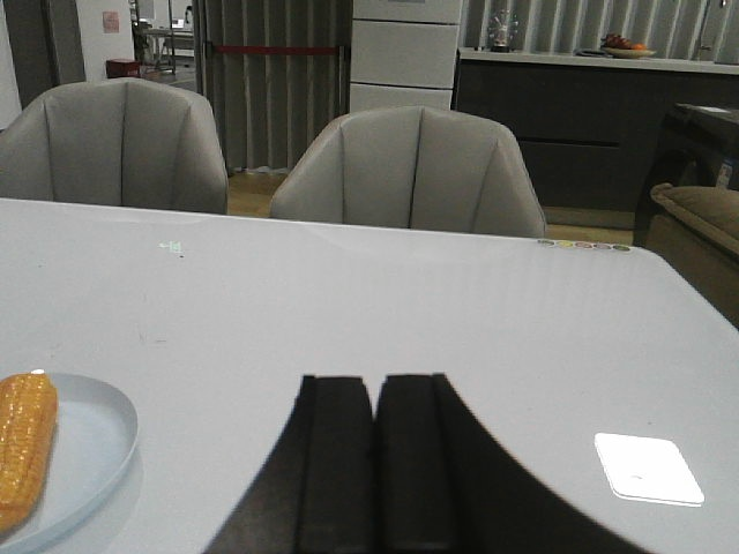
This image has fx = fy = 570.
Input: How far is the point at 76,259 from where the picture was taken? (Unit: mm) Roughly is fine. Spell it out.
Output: Seven hundred ten millimetres
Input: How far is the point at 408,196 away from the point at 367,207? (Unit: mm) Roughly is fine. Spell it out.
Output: Seventy-eight millimetres
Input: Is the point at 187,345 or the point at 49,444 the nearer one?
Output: The point at 49,444
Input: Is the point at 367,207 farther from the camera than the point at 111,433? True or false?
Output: True
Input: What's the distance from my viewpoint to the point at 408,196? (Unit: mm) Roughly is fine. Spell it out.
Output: One thousand fifty-three millimetres
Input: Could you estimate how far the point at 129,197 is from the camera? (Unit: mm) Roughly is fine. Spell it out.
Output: One thousand two hundred millimetres
